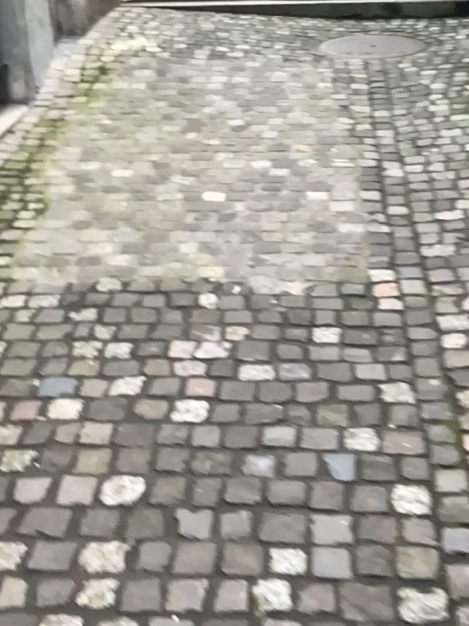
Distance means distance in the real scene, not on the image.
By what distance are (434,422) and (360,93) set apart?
9.27 ft

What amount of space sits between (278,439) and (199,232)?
1315 mm

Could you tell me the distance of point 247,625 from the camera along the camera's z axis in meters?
1.83

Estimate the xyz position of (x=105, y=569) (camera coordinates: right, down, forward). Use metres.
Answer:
(-0.27, 0.54, 1.96)

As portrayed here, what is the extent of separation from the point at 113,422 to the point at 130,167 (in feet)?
6.31

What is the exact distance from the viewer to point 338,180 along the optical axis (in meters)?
3.90

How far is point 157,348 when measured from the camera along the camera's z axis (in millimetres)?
2733

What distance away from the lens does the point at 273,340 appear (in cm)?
277

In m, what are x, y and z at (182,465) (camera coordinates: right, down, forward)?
(-0.13, 0.37, 2.27)

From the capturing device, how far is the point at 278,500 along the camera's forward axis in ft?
7.08

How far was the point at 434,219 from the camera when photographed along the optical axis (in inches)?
138

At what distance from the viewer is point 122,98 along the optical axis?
16.5ft

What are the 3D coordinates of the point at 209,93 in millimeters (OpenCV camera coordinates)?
(-137, -1181, 4982)

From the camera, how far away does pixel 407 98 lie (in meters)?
4.71

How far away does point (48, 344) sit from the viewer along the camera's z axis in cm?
278
